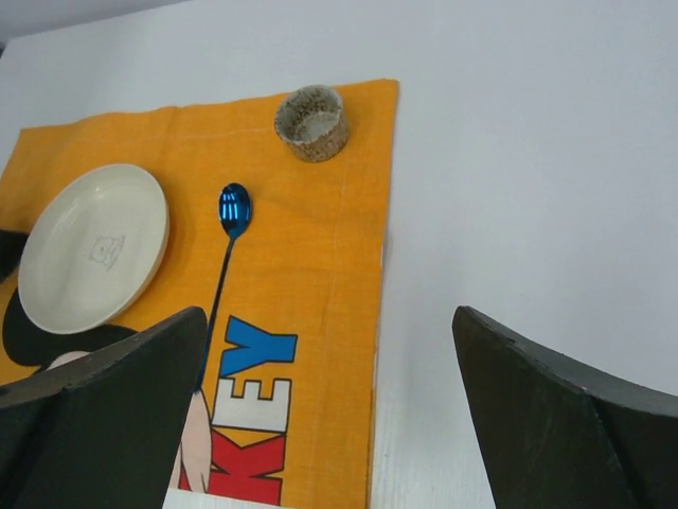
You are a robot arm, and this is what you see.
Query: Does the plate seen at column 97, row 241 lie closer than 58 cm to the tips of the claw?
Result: yes
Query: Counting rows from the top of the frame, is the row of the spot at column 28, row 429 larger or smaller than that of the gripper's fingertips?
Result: larger
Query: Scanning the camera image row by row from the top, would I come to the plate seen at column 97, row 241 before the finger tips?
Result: yes
